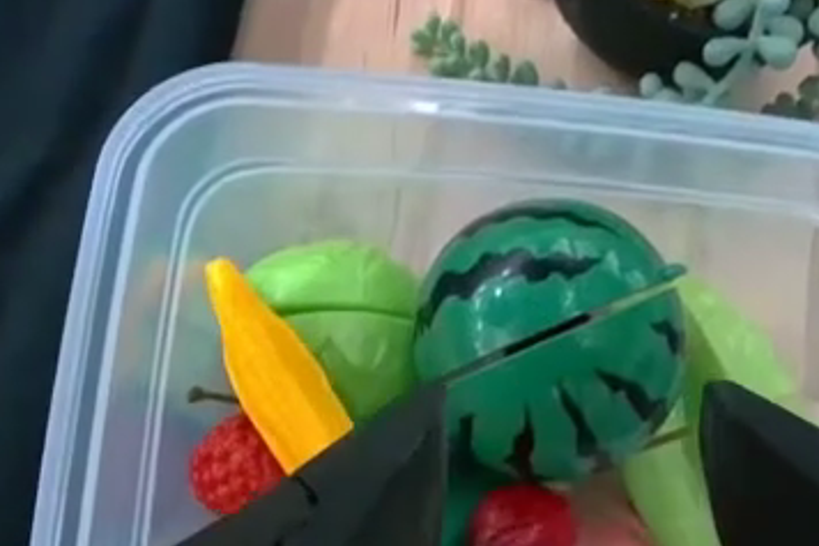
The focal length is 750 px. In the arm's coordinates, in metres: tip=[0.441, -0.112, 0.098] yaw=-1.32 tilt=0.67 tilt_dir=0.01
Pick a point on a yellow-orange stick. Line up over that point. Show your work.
Yellow-orange stick: pixel (277, 367)
Going straight down, the gripper lands at: (535, 444)
Offset right in the picture ≈ -0.052 m
Offset up in the picture ≈ 0.016 m
Picture right, in the arm's axes = (cos(yaw), sin(yaw)) = (cos(-1.32), sin(-1.32)) = (0.248, -0.969)
Picture up, in the arm's axes = (-sin(yaw), cos(yaw)) = (0.969, 0.248)
Move = offset right * picture right + offset up * picture up = -0.052 * (0.248, -0.969) + 0.016 * (0.969, 0.248) = (0.003, 0.054) m
Target = tip + move = (0.441, -0.112) + (0.003, 0.054) = (0.444, -0.058) m
Distance to move = sqrt(0.003^2 + 0.054^2) = 0.054 m
Already lined up (within 0.02 m)? 0.054 >= 0.02, so no
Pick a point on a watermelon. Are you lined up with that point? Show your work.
Watermelon: pixel (550, 367)
Going straight down, the gripper lands at: (535, 444)
Offset right in the picture ≈ 0.002 m
Offset up in the picture ≈ 0.014 m
Picture right, in the arm's axes = (cos(yaw), sin(yaw)) = (cos(-1.32), sin(-1.32)) = (0.248, -0.969)
Picture up, in the arm's axes = (-sin(yaw), cos(yaw)) = (0.969, 0.248)
Move = offset right * picture right + offset up * picture up = 0.002 * (0.248, -0.969) + 0.014 * (0.969, 0.248) = (0.014, 0.002) m
Target = tip + move = (0.441, -0.112) + (0.014, 0.002) = (0.455, -0.110) m
Distance to move = sqrt(0.014^2 + 0.002^2) = 0.014 m
Lined up (within 0.02 m)? 0.014 < 0.02, so yes
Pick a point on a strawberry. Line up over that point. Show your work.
Strawberry: pixel (235, 461)
Going straight down, the gripper lands at: (535, 444)
Offset right in the picture ≈ -0.059 m
Offset up in the picture ≈ -0.002 m
Picture right, in the arm's axes = (cos(yaw), sin(yaw)) = (cos(-1.32), sin(-1.32)) = (0.248, -0.969)
Picture up, in the arm's axes = (-sin(yaw), cos(yaw)) = (0.969, 0.248)
Move = offset right * picture right + offset up * picture up = -0.059 * (0.248, -0.969) + (-0.002) * (0.969, 0.248) = (-0.017, 0.057) m
Target = tip + move = (0.441, -0.112) + (-0.017, 0.057) = (0.424, -0.055) m
Distance to move = sqrt((-0.017)^2 + 0.057^2) = 0.059 m
Already lined up (within 0.02 m)? 0.059 >= 0.02, so no
